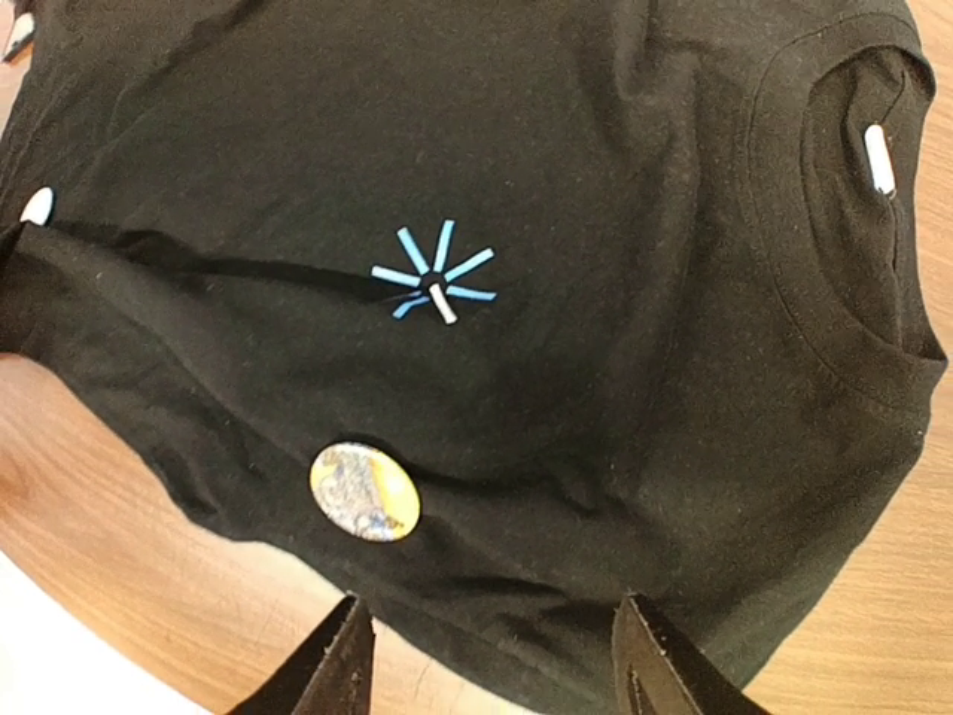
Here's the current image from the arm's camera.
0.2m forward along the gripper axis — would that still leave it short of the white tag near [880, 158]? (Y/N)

N

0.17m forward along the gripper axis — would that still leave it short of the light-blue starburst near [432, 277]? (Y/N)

N

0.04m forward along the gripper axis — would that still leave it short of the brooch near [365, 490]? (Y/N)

Y

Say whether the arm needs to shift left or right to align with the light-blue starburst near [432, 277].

left

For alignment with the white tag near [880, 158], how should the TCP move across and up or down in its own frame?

right by 0.16m / up by 0.10m

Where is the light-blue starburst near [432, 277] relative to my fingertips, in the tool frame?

left by 0.02m / up by 0.04m / forward by 0.13m

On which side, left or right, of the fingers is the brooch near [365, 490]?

left

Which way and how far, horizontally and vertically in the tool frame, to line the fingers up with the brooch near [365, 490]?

left by 0.04m / down by 0.03m

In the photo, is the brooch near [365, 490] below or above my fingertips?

above

